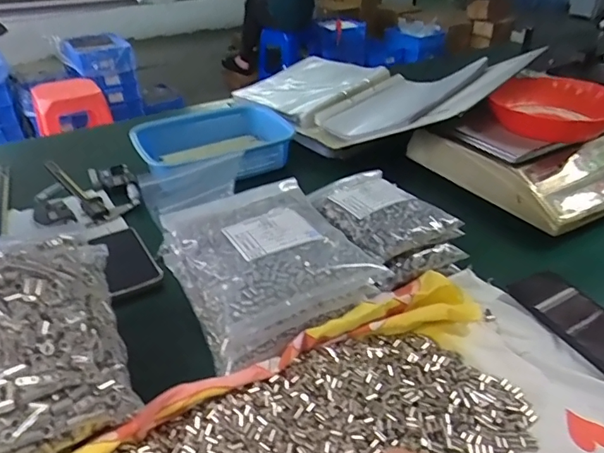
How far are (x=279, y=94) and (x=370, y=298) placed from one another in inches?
27.14

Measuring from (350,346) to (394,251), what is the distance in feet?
0.399

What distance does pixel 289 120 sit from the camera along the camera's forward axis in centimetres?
98.7

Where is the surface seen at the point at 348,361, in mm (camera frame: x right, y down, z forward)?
(49, 143, 498)

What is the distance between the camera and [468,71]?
907 millimetres

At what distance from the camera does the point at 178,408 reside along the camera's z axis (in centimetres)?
44.0

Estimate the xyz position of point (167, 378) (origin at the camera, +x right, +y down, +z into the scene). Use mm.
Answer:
(-174, 197, 610)

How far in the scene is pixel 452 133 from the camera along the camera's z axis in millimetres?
795

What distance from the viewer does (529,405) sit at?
1.530ft

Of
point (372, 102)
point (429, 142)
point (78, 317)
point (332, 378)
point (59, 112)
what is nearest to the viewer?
point (78, 317)

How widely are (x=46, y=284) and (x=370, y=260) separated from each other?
333 millimetres

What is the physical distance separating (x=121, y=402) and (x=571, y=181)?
26.63 inches

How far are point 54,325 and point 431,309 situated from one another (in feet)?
1.274

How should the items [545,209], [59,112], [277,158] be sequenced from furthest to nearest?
[59,112] → [277,158] → [545,209]

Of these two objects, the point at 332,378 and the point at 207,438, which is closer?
the point at 207,438

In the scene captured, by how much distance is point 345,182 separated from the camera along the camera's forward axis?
26.57 inches

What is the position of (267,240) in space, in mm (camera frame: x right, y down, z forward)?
(-39, 15, 525)

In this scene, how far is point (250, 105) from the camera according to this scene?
105.3cm

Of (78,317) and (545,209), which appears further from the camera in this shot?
(545,209)

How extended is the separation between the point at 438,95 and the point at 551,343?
58.3 cm

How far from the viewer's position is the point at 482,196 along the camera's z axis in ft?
2.543

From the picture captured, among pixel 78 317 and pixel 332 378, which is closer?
pixel 78 317

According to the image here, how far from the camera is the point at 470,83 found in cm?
88.1
